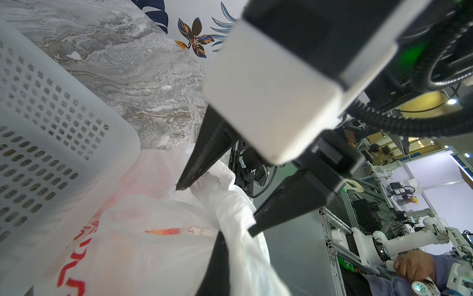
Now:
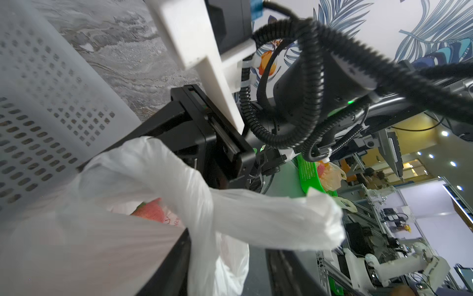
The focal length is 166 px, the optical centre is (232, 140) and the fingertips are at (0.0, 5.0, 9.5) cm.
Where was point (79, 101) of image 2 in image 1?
[72, 117]
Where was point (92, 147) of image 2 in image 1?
[91, 161]
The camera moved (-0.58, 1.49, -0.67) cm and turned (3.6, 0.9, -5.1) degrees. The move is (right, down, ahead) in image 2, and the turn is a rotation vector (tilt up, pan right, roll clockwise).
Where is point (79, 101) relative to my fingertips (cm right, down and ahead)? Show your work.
Match in image 1: (72, 117)
Lens distortion: small, but non-square pixels can throw off triangulation
Estimated depth ≈ 21.7 cm
Right of the camera ≈ -20.1 cm
Down from the camera ≈ -4.8 cm
From the fingertips = (right, down, depth) - fingertips = (-20.1, -4.8, 21.7) - (0.0, 5.0, 9.5) = (-20.1, -9.8, 12.2) cm
Is that point where the fingertips would close? no
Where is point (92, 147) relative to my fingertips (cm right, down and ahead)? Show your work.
Match in image 1: (91, 161)
Lens distortion: small, but non-square pixels can throw off triangulation
Estimated depth ≈ 24.4 cm
Right of the camera = (x - centre x) × depth / focal length = (92 - 232) × 24.4 / 166 = -20.6 cm
Down from the camera = (y - centre y) × depth / focal length = (147 - 140) × 24.4 / 166 = 1.0 cm
From the fingertips = (right, down, depth) - fingertips = (-20.6, 1.0, 24.4) - (0.0, 5.0, 9.5) = (-20.6, -4.0, 14.9) cm
Is that point where the fingertips would close? no
